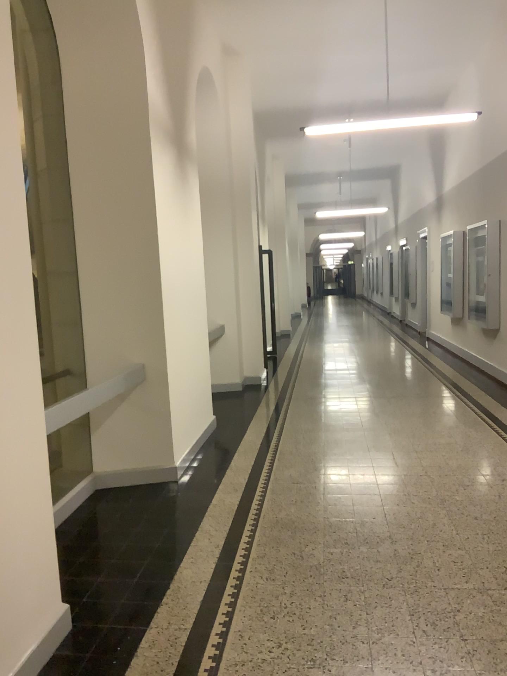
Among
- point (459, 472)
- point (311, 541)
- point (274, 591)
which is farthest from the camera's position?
point (459, 472)

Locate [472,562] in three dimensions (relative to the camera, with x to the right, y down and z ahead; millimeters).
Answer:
(1182, 1244, 3025)

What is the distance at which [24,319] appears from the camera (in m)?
2.39

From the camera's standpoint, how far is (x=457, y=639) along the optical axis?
241cm

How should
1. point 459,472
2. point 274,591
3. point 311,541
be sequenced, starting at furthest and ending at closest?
point 459,472 > point 311,541 > point 274,591

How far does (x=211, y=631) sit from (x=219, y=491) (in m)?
1.66

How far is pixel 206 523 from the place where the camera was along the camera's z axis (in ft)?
12.1

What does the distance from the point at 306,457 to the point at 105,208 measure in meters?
2.62

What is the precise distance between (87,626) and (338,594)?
1.20 metres

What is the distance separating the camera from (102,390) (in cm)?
364

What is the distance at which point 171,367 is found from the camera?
4703 millimetres

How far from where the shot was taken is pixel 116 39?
4.12 metres

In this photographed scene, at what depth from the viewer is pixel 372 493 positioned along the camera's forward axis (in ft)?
13.1

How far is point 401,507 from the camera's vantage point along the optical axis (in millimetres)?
3764

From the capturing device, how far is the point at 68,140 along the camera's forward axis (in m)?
4.22

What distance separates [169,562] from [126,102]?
323cm

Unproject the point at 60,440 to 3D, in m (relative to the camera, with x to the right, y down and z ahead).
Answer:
(-1.45, 0.83, 4.25)

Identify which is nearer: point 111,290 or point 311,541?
point 311,541

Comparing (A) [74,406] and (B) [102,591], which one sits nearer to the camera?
(B) [102,591]

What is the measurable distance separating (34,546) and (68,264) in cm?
248

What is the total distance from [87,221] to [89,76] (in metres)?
1.06

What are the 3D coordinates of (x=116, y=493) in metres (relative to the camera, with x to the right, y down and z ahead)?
(-1.01, 1.21, 4.19)
